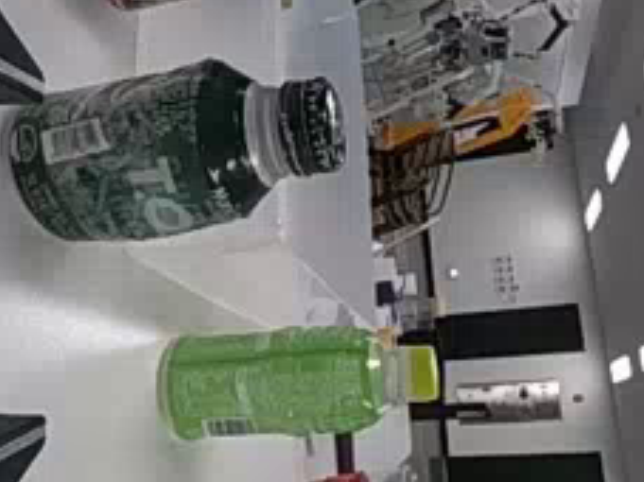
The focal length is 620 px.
> Would the dark bottle make it through a 9 centimeters-wide passage? Yes or no?
Yes
> Give me a length estimate for the dark bottle.
13.7 centimeters
> Can you tell how far the dark bottle is from the camera?
23.0 centimeters
